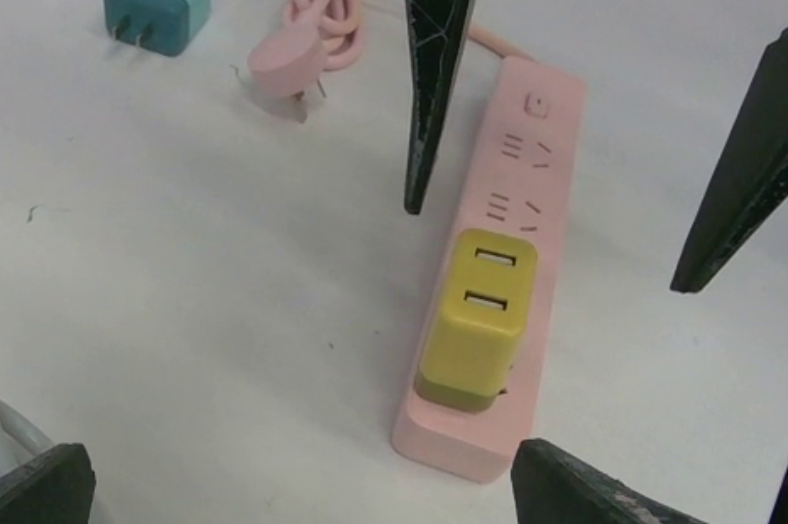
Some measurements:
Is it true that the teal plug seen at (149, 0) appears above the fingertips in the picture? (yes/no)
Yes.
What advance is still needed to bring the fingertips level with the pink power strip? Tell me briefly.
Something like 5.4 cm.
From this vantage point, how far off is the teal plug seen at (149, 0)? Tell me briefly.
Close to 35.7 cm.
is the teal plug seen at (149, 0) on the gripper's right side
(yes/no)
No
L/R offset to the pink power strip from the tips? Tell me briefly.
Estimate: 5.2 cm to the right.
